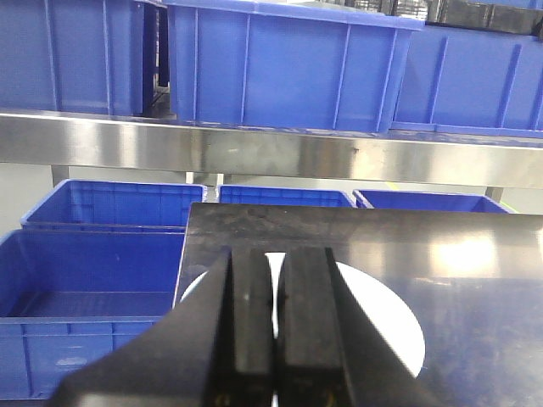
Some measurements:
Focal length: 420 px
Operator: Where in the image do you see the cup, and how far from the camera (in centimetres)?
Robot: cup not found
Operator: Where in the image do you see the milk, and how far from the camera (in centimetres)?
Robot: no milk visible
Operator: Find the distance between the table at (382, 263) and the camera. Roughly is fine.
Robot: 46 centimetres
